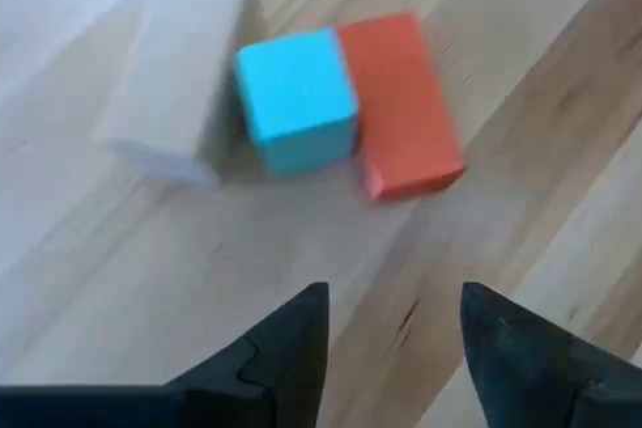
Q: After spinning the image a half circle, would the pale beige block at (170, 123) lie left or right of centre?
A: right
Q: Which word wrongly describes where the small orange block at (408, 148) is relative to the pale beige block at (170, 123), right or left?
A: left
Q: Does a tool sliding straight from the teal cube at (293, 76) to the small orange block at (408, 148) move toward the image's right edge?
A: yes
